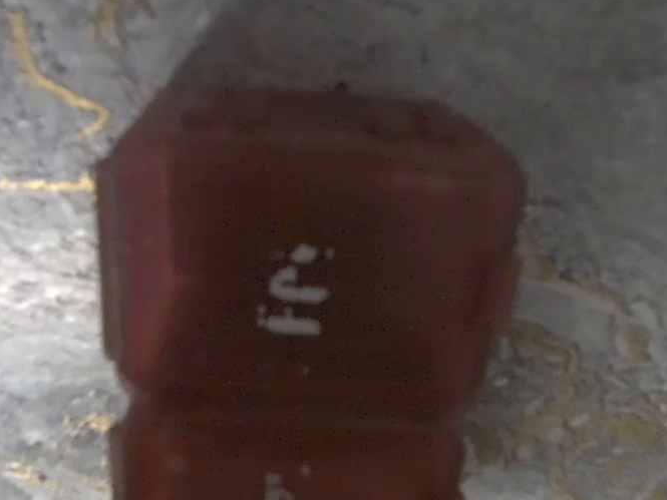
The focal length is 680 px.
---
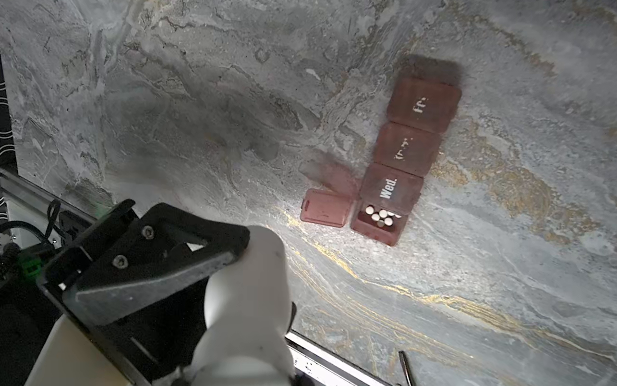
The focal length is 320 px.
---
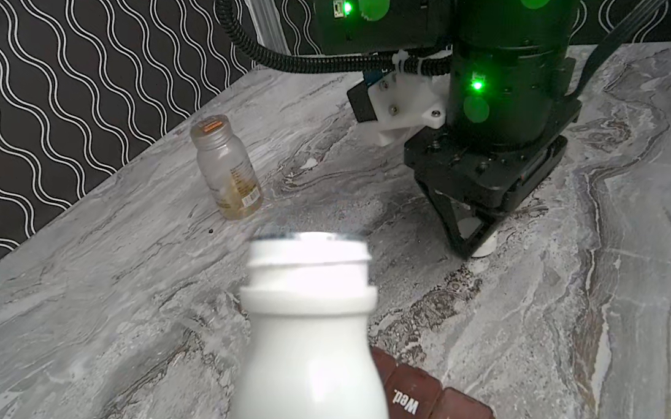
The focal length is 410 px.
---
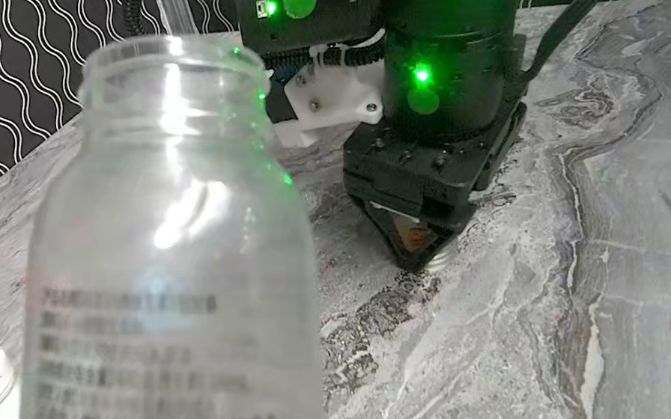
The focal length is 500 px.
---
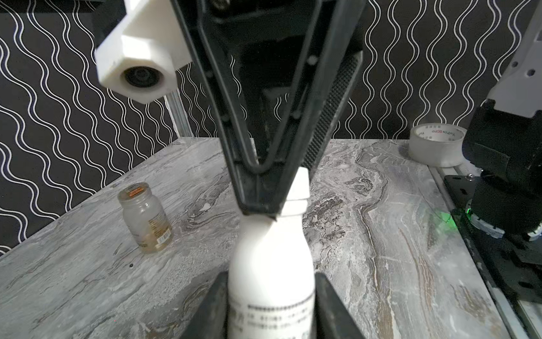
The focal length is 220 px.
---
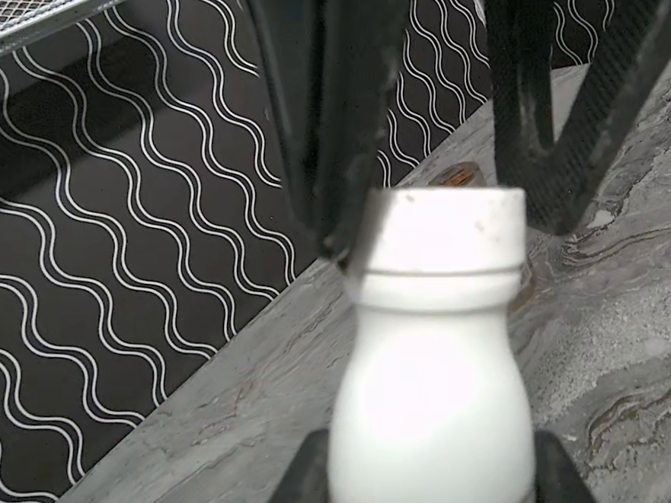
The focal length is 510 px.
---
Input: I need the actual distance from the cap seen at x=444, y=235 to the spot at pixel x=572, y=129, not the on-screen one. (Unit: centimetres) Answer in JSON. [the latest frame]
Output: {"estimate_cm": 3.7}
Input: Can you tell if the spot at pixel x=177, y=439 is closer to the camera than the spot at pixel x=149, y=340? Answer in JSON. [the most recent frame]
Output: {"estimate": true}
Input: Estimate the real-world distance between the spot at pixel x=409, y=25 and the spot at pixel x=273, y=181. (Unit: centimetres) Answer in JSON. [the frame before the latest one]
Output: {"estimate_cm": 54.2}
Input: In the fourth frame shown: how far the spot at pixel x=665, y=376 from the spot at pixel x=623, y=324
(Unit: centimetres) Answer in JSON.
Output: {"estimate_cm": 2.8}
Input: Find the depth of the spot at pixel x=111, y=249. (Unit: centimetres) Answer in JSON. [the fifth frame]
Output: {"estimate_cm": 36.3}
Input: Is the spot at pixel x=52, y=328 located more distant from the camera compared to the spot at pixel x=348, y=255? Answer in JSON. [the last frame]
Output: {"estimate": true}
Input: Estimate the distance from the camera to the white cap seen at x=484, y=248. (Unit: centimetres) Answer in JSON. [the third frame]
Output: {"estimate_cm": 31.7}
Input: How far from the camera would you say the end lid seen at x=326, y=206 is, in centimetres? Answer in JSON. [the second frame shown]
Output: {"estimate_cm": 26.6}
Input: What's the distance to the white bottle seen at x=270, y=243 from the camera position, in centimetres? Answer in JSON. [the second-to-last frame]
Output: {"estimate_cm": 7.7}
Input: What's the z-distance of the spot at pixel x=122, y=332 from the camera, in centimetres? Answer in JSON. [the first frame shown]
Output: {"estimate_cm": 6.6}
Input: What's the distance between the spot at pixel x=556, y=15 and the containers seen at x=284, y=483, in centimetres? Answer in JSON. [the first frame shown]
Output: {"estimate_cm": 5.8}
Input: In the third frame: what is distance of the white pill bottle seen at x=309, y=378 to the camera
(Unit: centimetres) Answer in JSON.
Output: {"estimate_cm": 7.4}
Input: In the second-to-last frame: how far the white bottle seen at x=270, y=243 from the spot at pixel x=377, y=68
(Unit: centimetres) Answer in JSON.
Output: {"estimate_cm": 54.5}
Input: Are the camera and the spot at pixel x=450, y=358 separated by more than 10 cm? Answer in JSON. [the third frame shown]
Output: {"estimate": true}
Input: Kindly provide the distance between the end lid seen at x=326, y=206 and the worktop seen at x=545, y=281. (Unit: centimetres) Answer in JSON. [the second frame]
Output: {"estimate_cm": 15.6}
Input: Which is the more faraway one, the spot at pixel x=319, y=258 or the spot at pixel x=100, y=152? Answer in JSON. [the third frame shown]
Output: {"estimate": "spot at pixel x=100, y=152"}
